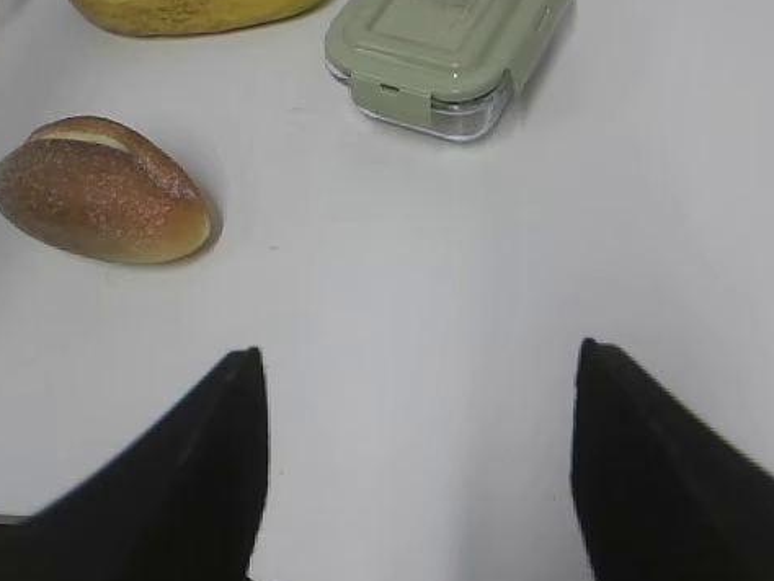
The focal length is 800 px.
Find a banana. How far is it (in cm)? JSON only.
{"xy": [191, 0], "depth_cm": 49.3}
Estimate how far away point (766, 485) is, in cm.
8.2
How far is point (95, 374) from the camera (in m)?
0.382
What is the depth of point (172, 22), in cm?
50.2
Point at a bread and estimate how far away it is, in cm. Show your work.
Position in the image: (87, 185)
Edge pixels: (83, 255), (126, 127)
Span in pixels = sqrt((126 - 83)^2 + (255 - 127)^2) = 135 px
True span: about 6.7 cm
Distance from the camera = focal length * true span / span in pixels = 800 * 6.7 / 135 = 39.7 cm
